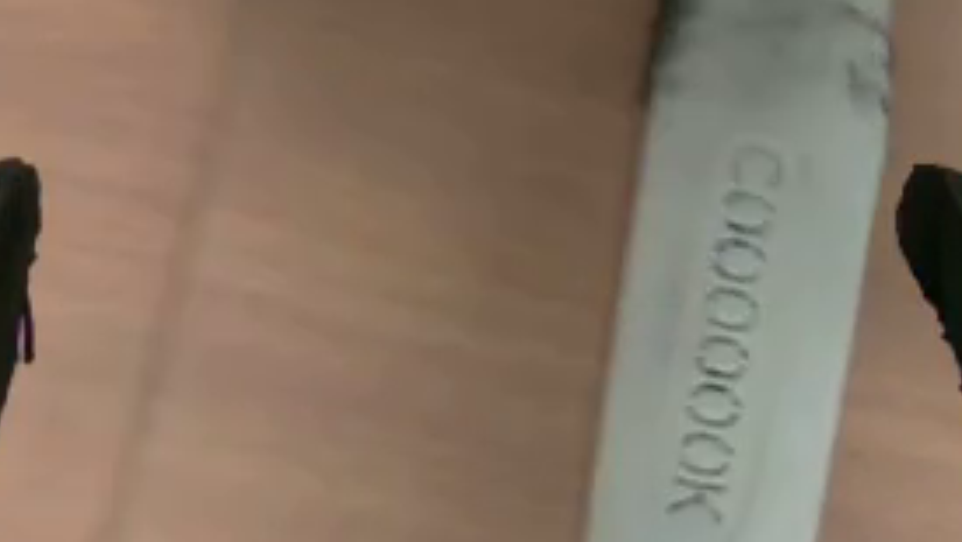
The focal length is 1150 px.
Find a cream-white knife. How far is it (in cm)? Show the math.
Position in the image: (732, 435)
Endpoints: (638, 184), (873, 220)
Span in pixels = √((873 - 638)² + (220 - 184)²) = 238 px
Physical span ≈ 4.7 cm
Depth = focal length × physical span / span in pixels = 1150 × 4.7 / 238 = 22.7 cm
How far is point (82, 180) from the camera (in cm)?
24.7
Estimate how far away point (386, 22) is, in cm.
24.7
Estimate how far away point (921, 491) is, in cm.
23.5
